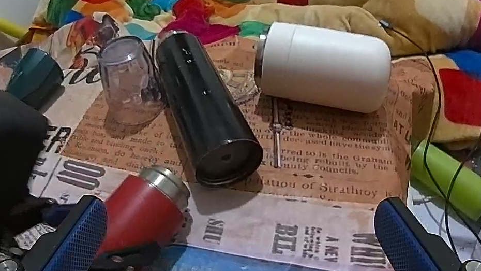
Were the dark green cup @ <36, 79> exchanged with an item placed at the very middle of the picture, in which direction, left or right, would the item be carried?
left

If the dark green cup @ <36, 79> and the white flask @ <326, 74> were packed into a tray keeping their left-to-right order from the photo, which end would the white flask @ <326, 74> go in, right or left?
right

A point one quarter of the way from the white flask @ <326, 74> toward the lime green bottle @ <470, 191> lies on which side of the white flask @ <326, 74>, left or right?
right

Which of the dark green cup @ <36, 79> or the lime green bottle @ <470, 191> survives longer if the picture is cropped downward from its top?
the lime green bottle

